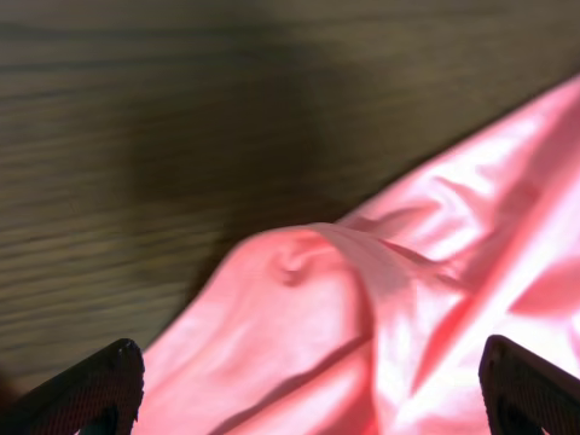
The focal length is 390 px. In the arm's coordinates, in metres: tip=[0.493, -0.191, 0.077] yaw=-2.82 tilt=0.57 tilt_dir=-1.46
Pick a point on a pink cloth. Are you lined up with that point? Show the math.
Pink cloth: pixel (520, 243)
Spot straight below the gripper: (276, 311)
Gap right in the image ≈ 0.109 m
Gap up in the image ≈ 0.031 m
Image right, in the arm's axes = (cos(yaw), sin(yaw)) = (cos(-2.82), sin(-2.82)) = (-0.949, -0.316)
Image up, in the arm's axes = (-sin(yaw), cos(yaw)) = (0.316, -0.949)
Move = gap right · image right + gap up · image up = 0.109 · (-0.949, -0.316) + 0.031 · (0.316, -0.949) = (-0.094, -0.064) m
Target = tip + move = (0.493, -0.191) + (-0.094, -0.064) = (0.399, -0.255) m
Length of the move = √((-0.094)² + (-0.064)²) = 0.114 m
Lined up (within 0.02 m)? 0.114 ≥ 0.02, so no
